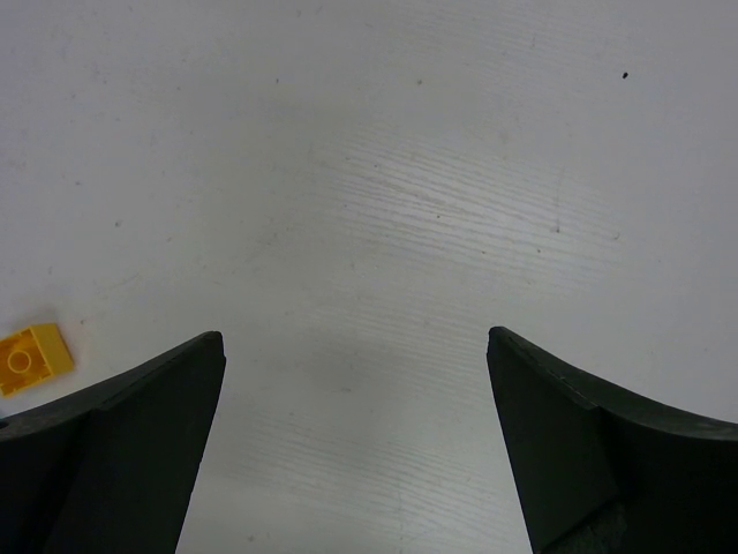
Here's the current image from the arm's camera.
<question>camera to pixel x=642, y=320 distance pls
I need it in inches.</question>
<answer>11.0 in</answer>
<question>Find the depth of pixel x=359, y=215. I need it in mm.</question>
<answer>277 mm</answer>
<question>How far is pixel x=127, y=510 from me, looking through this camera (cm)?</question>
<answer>9.0 cm</answer>
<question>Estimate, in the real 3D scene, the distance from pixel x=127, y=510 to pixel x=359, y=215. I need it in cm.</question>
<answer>21.0 cm</answer>
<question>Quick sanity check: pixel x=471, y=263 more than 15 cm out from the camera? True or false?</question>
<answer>True</answer>
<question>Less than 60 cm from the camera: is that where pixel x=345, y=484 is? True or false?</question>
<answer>True</answer>
